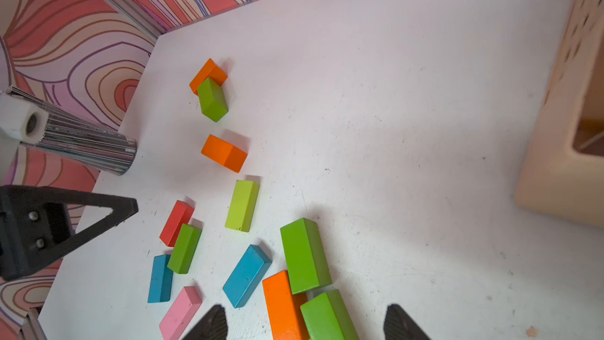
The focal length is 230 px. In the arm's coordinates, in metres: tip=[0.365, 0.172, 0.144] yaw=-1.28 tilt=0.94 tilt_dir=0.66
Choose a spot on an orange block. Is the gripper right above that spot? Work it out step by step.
Orange block: pixel (284, 309)
Going straight down, the gripper lands at: (376, 301)
Error right in the image ~ -0.077 m
Error up in the image ~ -0.007 m
Image right, in the arm's axes = (cos(yaw), sin(yaw)) = (cos(-1.28), sin(-1.28)) = (0.287, -0.958)
Image up, in the arm's axes = (-sin(yaw), cos(yaw)) = (0.958, 0.287)
Move = error right * image right + error up * image up = -0.077 * (0.287, -0.958) + (-0.007) * (0.958, 0.287) = (-0.029, 0.072) m
Goal = tip + move = (0.365, 0.172) + (-0.029, 0.072) = (0.336, 0.244) m
Length of the move = sqrt((-0.029)**2 + 0.072**2) = 0.078 m
Lined up (within 0.02 m)? 0.078 >= 0.02, so no
